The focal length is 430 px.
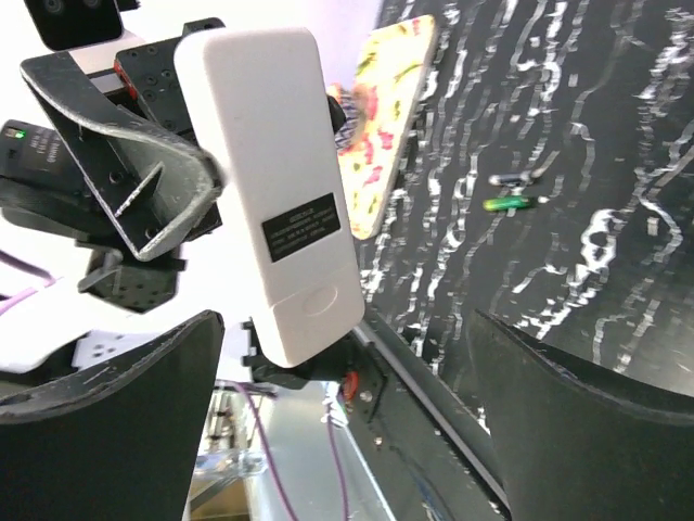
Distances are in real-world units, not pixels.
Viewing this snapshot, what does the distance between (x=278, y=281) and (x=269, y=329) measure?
0.071 ft

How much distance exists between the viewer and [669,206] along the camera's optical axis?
0.843 ft

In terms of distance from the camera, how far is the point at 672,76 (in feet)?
0.87

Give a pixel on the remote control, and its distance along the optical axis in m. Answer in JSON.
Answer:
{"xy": [278, 185], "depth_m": 0.157}

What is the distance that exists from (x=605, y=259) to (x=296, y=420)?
2.009 feet

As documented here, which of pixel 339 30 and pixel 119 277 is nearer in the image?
pixel 119 277

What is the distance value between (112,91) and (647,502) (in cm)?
25.5

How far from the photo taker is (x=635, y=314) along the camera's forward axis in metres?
0.27

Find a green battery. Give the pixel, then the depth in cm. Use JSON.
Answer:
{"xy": [510, 201], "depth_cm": 36.4}

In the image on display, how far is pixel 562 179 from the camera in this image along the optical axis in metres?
0.33

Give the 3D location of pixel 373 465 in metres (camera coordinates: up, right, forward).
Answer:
(-0.239, 0.027, 0.505)

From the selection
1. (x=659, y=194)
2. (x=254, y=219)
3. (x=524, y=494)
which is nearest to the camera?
(x=524, y=494)

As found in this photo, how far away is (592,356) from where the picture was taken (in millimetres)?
287

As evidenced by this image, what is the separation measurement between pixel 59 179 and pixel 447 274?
0.34 meters

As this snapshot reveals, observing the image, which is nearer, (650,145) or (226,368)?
(650,145)

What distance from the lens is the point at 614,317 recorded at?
277 millimetres

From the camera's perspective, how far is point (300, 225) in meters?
0.17

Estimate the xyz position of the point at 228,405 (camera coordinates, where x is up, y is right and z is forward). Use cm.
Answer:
(-36.0, -31.6, 108.8)

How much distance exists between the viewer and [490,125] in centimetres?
41.4
